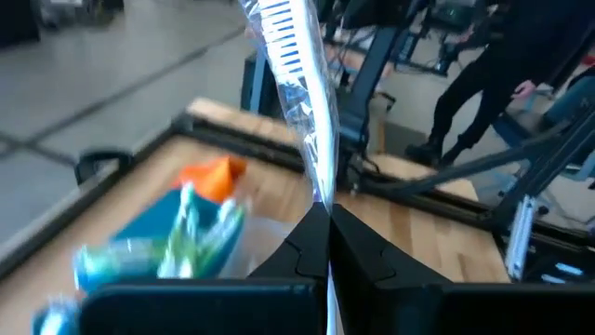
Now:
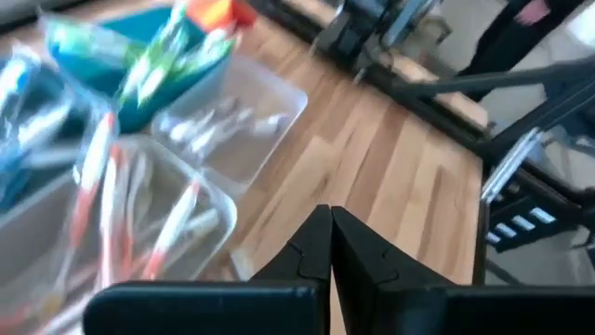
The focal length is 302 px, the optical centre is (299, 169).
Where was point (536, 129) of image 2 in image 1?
[528, 196]
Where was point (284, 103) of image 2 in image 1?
hidden
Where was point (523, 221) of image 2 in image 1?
[552, 278]
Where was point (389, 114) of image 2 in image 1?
[393, 216]
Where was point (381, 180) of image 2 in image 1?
hidden
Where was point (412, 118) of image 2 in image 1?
[414, 213]
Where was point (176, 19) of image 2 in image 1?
[185, 200]
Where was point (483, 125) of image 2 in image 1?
[476, 197]
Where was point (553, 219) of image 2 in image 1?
[579, 271]
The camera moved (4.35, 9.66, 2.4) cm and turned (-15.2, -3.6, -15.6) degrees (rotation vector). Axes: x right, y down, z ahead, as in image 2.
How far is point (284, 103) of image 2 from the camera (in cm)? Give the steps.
Match in image 1: hidden, so can't triangulate
Depth ≈ 45.3 cm
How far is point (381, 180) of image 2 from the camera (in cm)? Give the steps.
Match in image 1: hidden, so can't triangulate
Depth ≈ 48.7 cm
